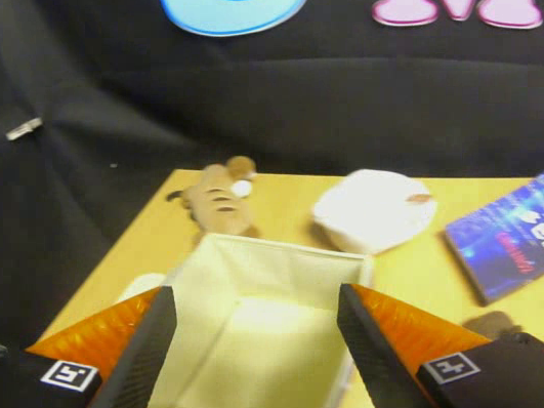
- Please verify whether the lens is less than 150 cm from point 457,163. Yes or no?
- yes
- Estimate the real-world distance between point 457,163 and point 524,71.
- about 28.7 cm
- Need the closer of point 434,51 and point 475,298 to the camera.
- point 475,298
